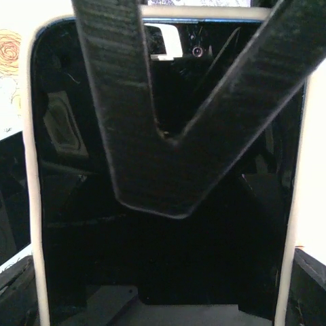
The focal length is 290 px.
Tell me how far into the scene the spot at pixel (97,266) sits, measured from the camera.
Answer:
0.086 metres
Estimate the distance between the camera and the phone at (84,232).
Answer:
0.084 metres
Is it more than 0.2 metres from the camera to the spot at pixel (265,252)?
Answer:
no
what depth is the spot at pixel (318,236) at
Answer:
0.469 metres
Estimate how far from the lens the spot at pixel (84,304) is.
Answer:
0.089 metres
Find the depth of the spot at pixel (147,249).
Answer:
0.085 metres
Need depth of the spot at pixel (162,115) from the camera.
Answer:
0.076 metres
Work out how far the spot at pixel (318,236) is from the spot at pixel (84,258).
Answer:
0.478 metres
